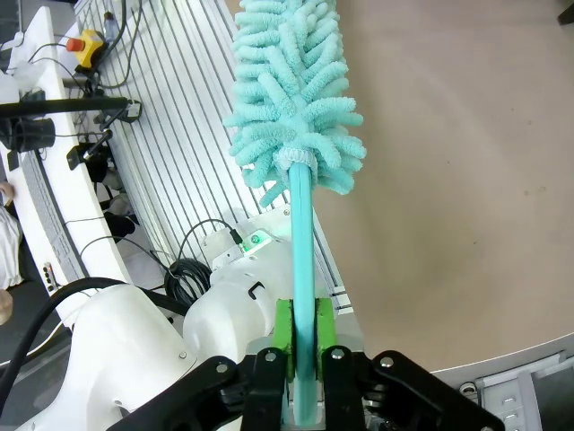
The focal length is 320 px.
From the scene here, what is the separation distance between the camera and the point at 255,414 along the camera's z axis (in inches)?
3.03

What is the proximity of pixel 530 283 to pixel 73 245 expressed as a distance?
3.213 ft

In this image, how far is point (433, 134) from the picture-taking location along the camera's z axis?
1.091ft

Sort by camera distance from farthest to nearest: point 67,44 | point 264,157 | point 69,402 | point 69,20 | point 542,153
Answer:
point 69,20, point 67,44, point 542,153, point 69,402, point 264,157

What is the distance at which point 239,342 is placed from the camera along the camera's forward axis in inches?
15.29

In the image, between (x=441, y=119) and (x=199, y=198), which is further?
(x=199, y=198)

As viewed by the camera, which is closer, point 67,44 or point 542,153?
point 542,153

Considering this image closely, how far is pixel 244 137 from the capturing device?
141mm

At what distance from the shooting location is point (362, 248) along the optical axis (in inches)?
15.93

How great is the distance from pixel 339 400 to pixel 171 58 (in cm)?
69.7

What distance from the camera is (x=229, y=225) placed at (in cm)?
58.7

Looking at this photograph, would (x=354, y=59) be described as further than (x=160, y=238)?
No

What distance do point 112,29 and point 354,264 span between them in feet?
2.539

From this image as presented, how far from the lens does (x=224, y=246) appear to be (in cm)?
64.5

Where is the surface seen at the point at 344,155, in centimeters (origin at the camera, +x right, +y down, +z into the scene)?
(2.8, -3.1, 14.9)

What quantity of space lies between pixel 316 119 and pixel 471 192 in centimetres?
27.8

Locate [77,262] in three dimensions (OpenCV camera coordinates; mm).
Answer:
(-559, 107, 745)

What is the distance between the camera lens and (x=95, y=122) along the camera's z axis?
616 millimetres

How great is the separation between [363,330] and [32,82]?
1004 mm

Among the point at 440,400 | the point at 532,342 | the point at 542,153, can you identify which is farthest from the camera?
the point at 532,342

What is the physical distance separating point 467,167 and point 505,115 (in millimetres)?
78

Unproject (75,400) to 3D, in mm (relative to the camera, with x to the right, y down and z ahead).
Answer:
(-218, 185, 251)

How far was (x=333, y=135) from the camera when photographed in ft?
0.479
